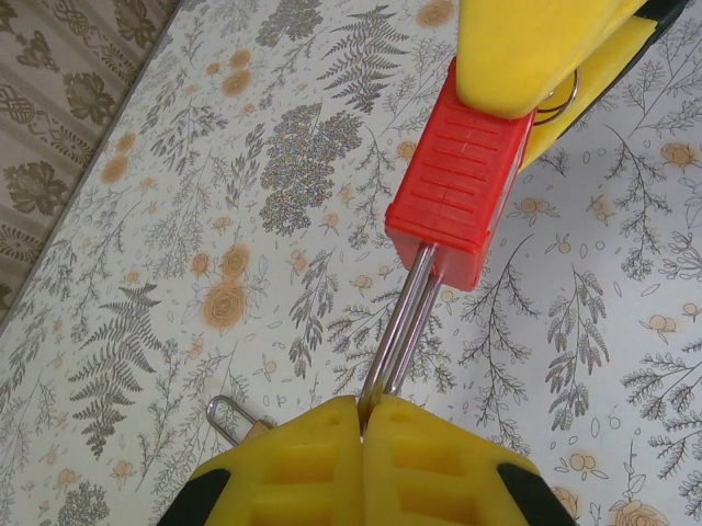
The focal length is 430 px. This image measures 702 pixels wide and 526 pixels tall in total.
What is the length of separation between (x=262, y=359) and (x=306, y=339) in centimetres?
4.0

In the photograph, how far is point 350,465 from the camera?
0.213ft

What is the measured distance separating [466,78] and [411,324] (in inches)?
2.03

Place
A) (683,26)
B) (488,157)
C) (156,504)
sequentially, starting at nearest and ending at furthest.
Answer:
1. (488,157)
2. (156,504)
3. (683,26)

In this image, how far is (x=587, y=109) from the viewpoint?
0.435 feet

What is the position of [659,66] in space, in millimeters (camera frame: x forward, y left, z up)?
(338, -244, 158)

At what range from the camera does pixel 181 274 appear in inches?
16.14

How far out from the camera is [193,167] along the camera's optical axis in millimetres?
469

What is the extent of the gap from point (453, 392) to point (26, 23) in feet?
1.995

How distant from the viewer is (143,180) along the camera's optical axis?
488 millimetres

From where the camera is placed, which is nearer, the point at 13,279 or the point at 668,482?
the point at 668,482

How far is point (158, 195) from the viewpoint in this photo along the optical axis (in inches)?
18.46

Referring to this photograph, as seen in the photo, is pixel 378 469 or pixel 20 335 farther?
pixel 20 335

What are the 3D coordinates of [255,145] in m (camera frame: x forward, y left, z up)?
(0.451, 0.105, 0.125)

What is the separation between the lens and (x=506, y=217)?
32.7cm

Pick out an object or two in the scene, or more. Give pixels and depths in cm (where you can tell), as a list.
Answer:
- thin silver shackle (402, 318): 8.7 cm
- red padlock (454, 181): 8.5 cm
- small wire ring (566, 94)

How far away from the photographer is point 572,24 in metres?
0.074

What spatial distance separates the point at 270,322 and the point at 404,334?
0.283 metres
